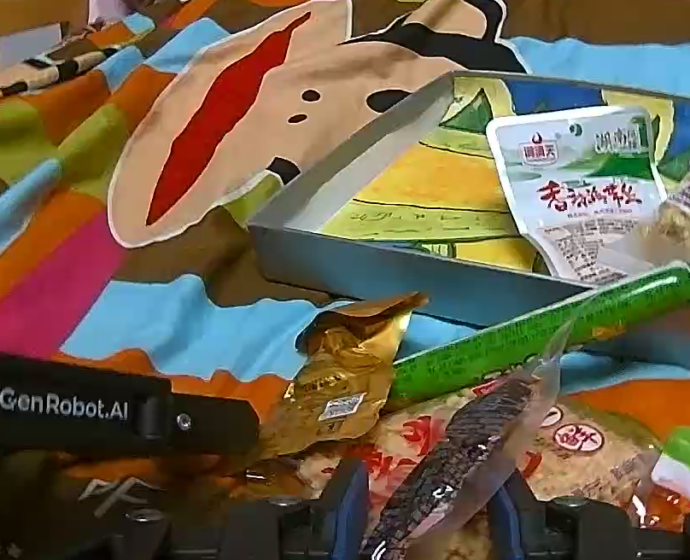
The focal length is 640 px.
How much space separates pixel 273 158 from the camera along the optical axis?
0.422 m

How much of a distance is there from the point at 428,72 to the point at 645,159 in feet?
0.754

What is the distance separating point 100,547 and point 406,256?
214 mm

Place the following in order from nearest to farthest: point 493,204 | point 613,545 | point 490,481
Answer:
point 613,545 → point 490,481 → point 493,204

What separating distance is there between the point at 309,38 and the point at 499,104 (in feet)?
0.580

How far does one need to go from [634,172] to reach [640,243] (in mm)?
94

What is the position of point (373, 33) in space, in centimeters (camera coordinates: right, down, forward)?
(2.0, -21.1, 51.9)

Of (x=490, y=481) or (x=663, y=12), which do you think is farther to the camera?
(x=663, y=12)

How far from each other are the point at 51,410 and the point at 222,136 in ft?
1.148

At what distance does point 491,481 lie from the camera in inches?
4.77

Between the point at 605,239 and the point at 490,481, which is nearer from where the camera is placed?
the point at 490,481

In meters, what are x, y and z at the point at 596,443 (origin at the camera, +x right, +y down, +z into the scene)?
(0.076, 0.050, 0.180)

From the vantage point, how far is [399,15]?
531 mm

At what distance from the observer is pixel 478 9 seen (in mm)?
525

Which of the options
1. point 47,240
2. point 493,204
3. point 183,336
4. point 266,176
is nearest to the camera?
point 183,336

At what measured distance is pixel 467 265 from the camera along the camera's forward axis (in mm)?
261

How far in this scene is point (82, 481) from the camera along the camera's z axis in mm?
189

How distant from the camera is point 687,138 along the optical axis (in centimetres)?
38.9

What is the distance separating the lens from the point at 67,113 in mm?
471

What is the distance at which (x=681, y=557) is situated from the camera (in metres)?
0.078

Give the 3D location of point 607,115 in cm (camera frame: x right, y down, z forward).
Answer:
(14.1, -9.3, 32.2)

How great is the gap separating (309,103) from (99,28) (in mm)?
459
